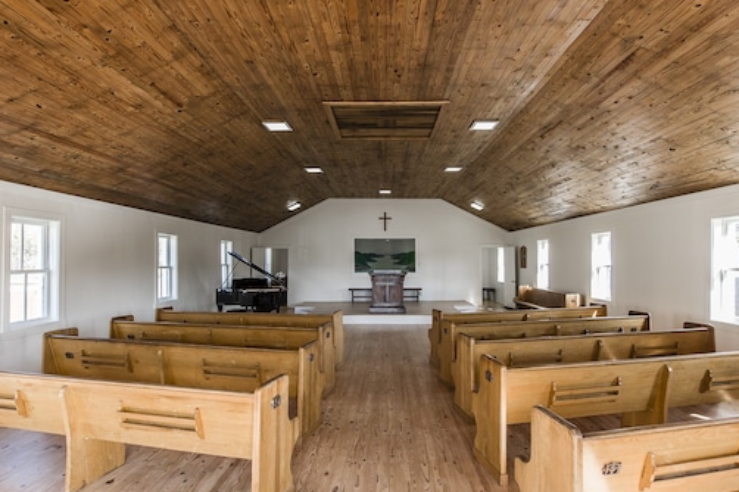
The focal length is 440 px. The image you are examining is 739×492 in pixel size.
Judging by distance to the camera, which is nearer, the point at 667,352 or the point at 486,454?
the point at 486,454

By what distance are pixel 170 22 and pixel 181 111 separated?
4.81ft

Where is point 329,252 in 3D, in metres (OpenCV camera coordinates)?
(-1.13, 0.19, 12.54)

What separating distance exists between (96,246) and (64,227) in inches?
23.8

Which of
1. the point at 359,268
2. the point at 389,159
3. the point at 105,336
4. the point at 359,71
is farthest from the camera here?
the point at 359,268

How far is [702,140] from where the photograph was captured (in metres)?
4.01

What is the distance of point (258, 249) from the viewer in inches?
499

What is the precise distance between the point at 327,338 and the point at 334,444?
4.34ft

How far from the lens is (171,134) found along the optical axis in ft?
15.6

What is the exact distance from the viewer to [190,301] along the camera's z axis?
8.75 metres

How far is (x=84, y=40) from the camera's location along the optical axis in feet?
9.64

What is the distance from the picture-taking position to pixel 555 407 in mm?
2933

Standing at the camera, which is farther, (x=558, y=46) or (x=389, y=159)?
(x=389, y=159)

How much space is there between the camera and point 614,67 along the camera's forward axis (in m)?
3.32

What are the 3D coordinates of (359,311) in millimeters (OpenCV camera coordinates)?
(-211, 1567, 10467)

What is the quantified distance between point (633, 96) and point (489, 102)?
4.22 ft

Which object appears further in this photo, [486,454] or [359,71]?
[359,71]

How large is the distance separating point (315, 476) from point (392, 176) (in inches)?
267

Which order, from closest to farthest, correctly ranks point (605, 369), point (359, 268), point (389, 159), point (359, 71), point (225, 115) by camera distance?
point (605, 369) < point (359, 71) < point (225, 115) < point (389, 159) < point (359, 268)

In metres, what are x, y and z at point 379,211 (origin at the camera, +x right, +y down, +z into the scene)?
(0.29, -0.98, 12.50)

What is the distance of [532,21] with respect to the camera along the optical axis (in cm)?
287

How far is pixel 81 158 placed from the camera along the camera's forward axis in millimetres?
4673

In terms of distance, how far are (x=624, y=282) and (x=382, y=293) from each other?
5.27m
